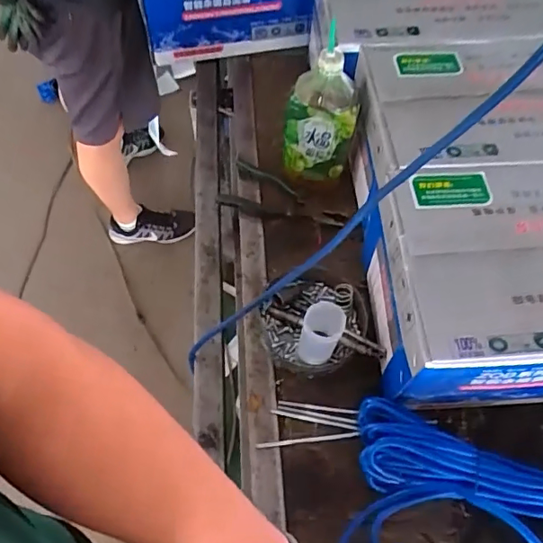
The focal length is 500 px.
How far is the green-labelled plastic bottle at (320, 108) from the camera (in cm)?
71.0
